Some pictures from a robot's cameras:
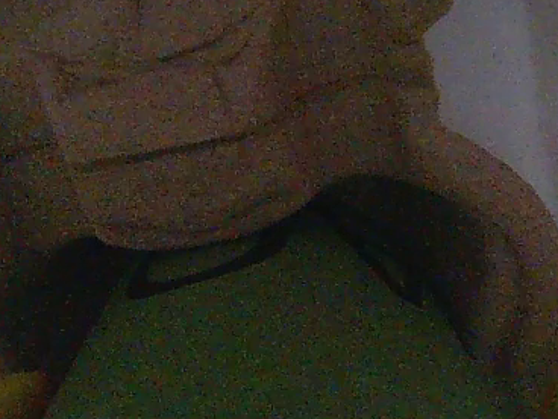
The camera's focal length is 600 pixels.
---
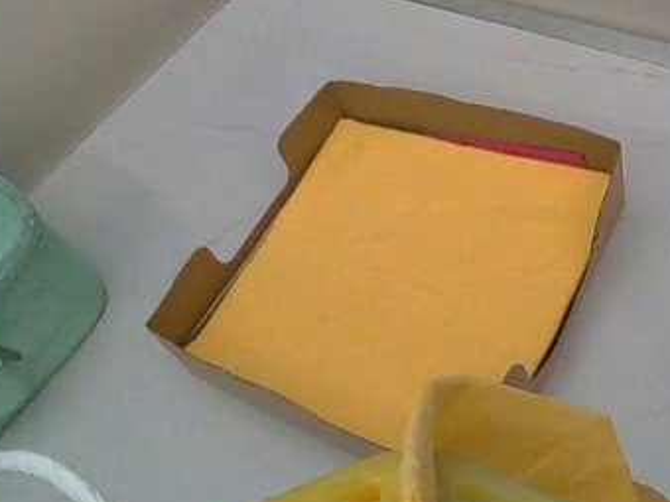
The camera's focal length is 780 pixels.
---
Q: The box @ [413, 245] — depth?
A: 46.8 cm.
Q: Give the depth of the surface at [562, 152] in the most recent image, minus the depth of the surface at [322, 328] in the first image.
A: 37.3 cm.
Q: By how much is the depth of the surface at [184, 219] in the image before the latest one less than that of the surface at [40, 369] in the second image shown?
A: 42.3 cm.
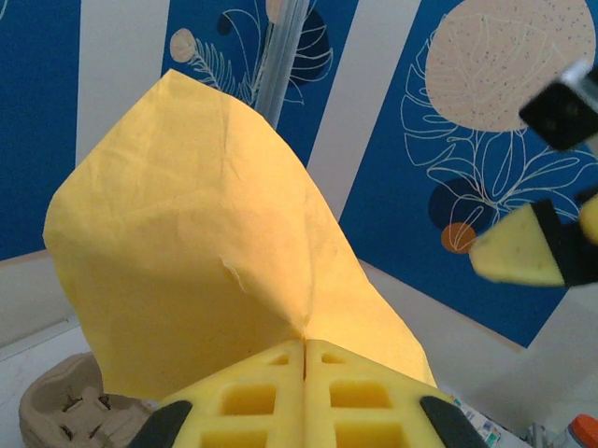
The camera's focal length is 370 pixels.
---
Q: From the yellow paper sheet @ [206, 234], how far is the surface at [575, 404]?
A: 81.0 cm.
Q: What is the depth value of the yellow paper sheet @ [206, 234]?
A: 10.3 cm.
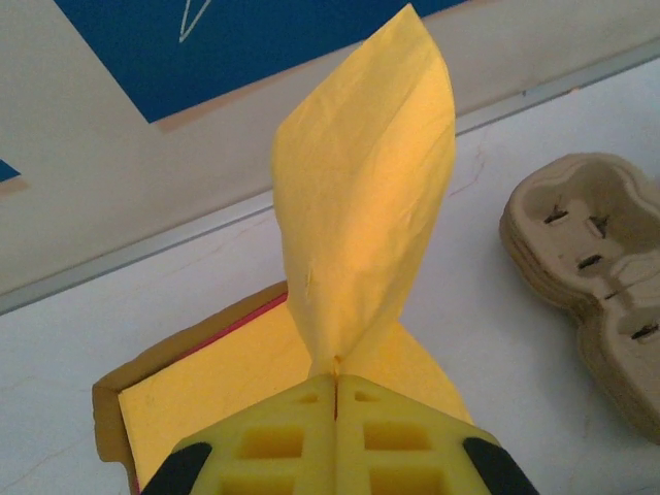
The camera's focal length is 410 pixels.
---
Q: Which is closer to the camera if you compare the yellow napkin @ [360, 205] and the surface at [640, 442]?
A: The yellow napkin @ [360, 205].
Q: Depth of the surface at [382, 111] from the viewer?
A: 9.9 cm.
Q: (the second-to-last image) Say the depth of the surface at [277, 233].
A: 10.4 cm.
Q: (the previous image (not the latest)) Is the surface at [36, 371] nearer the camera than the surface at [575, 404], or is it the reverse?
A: The surface at [36, 371].
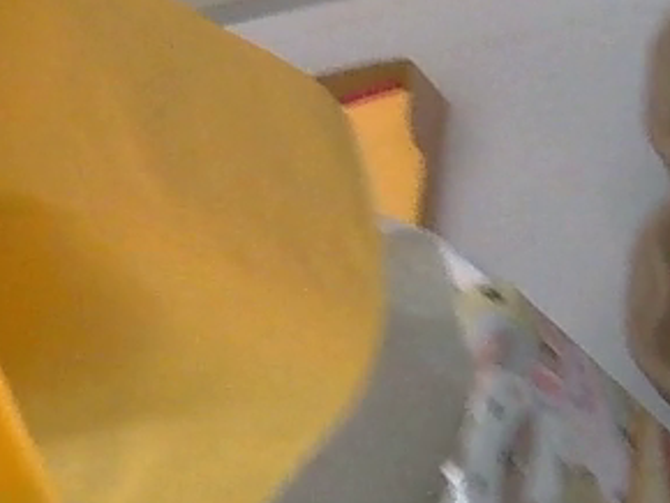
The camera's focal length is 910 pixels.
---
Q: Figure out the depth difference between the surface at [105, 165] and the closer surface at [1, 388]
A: 2.8 cm.
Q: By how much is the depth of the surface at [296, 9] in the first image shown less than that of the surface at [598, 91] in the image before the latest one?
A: 38.0 cm.
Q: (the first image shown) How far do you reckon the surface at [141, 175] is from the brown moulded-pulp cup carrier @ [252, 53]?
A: 2.3 cm.
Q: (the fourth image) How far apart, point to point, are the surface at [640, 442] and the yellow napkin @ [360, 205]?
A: 34.9 cm.
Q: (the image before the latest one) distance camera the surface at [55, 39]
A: 28.3 cm.
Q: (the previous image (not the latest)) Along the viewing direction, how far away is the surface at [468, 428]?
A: 6.7 cm.
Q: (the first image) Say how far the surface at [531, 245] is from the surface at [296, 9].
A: 4.9 cm.
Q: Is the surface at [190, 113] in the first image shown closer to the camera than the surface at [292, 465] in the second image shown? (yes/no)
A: Yes.
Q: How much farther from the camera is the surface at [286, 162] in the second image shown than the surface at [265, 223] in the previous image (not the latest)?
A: 6.9 cm.
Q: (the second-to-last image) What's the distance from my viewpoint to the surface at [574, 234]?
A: 33.9 cm.
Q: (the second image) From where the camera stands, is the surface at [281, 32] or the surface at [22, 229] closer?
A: The surface at [22, 229].
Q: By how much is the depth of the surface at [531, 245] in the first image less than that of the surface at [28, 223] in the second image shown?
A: 39.7 cm.
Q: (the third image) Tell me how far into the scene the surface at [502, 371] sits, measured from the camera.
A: 69.0 cm.
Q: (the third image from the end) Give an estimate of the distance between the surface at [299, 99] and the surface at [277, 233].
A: 71.8 cm.
